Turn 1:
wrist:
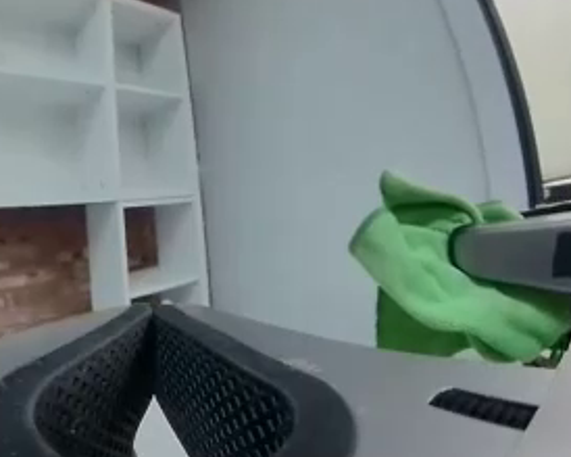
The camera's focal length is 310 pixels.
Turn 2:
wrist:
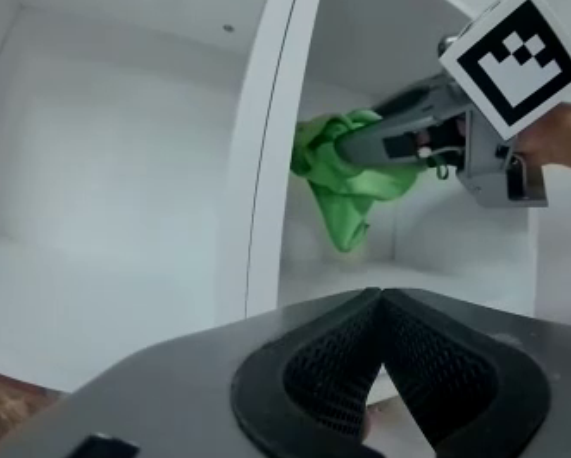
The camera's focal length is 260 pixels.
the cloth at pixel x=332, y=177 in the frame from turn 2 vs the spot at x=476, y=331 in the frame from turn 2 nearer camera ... the spot at x=476, y=331 in the frame from turn 2
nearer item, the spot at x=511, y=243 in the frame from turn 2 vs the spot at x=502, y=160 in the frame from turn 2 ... the spot at x=502, y=160 in the frame from turn 2
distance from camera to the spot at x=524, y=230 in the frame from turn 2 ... 21.1 centimetres
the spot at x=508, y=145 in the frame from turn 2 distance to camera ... 11.1 centimetres
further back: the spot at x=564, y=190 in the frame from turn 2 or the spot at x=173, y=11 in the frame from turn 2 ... the spot at x=564, y=190 in the frame from turn 2
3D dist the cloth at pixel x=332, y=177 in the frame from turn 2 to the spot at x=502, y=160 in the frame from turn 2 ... 15.1 centimetres
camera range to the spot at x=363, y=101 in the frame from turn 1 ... 101.8 centimetres
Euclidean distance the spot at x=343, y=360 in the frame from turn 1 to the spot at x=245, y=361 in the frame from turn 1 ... 2.5 centimetres
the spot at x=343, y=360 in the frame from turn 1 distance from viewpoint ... 8.5 centimetres
